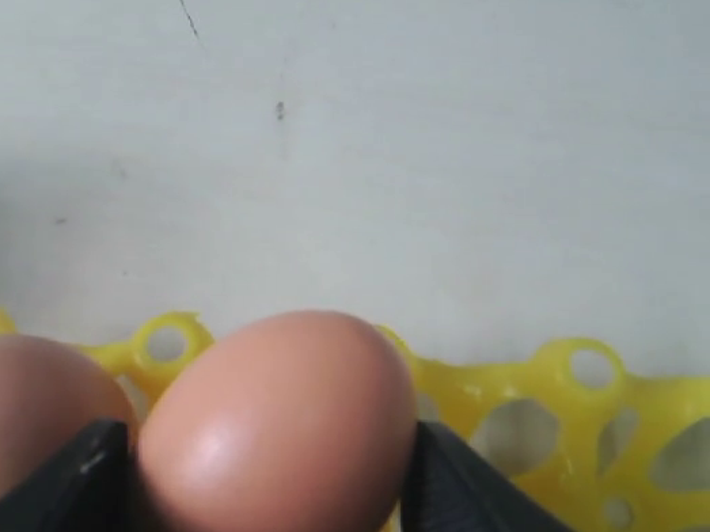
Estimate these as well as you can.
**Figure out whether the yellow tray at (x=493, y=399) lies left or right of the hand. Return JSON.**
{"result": "right"}

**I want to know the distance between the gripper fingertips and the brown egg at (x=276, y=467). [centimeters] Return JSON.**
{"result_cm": 3}

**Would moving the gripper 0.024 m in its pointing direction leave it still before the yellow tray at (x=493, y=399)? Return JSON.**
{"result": true}

